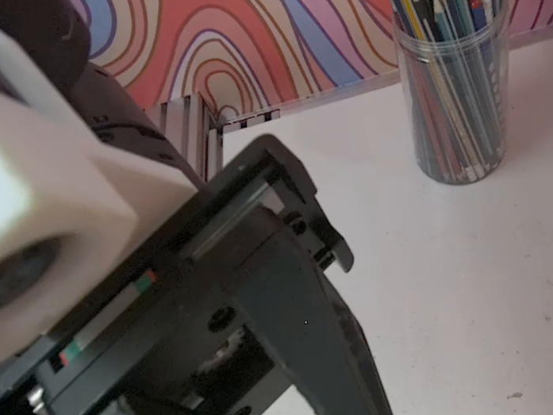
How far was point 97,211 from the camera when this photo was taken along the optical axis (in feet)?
0.268

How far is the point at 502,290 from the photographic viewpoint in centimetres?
40.6

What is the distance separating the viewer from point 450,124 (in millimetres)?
431

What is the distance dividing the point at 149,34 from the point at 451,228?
0.376 metres

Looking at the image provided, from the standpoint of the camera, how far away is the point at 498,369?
37.3 centimetres

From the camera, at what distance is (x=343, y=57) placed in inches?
24.85

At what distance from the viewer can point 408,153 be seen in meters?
0.514

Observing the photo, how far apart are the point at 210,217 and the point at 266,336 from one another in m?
0.035

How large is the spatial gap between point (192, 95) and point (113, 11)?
0.114m

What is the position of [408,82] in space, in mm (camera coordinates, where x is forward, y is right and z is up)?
(425, 107, 91)

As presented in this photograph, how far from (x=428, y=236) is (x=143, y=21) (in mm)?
367

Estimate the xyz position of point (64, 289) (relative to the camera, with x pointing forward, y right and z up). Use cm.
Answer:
(9.1, -3.3, -1.3)

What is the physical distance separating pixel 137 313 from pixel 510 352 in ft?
1.084

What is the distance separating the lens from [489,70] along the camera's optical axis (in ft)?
1.296

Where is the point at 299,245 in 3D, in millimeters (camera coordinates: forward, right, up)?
(134, 6, -9)

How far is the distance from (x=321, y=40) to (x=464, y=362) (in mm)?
375

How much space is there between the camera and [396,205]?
48.5 cm

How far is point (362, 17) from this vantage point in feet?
1.951
